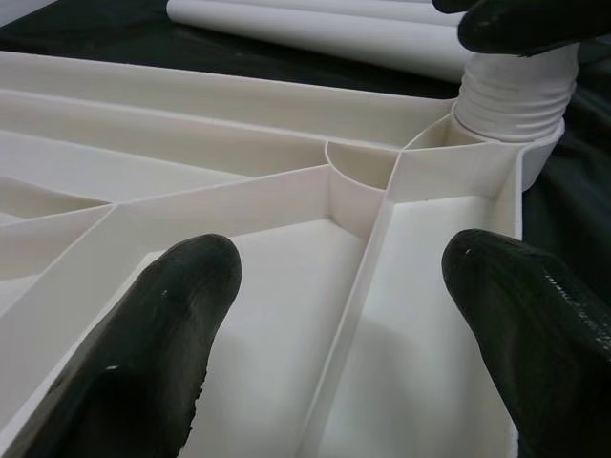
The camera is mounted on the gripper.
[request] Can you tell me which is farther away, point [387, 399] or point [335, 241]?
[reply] point [335, 241]
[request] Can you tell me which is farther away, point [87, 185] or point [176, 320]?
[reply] point [87, 185]
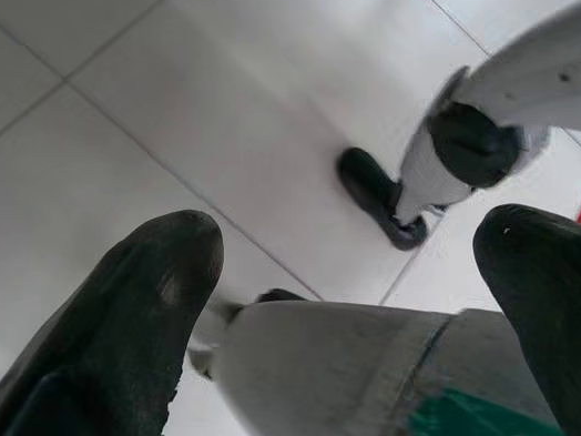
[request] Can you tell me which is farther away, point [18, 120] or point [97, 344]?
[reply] point [18, 120]
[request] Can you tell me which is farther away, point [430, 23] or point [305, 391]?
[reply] point [430, 23]
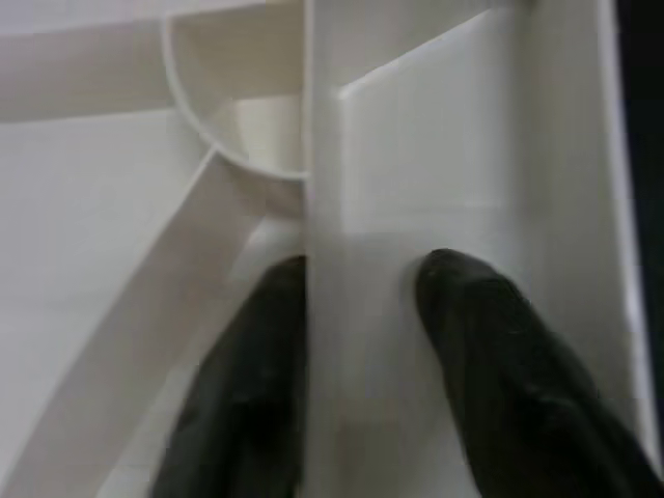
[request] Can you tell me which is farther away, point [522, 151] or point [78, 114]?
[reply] point [78, 114]
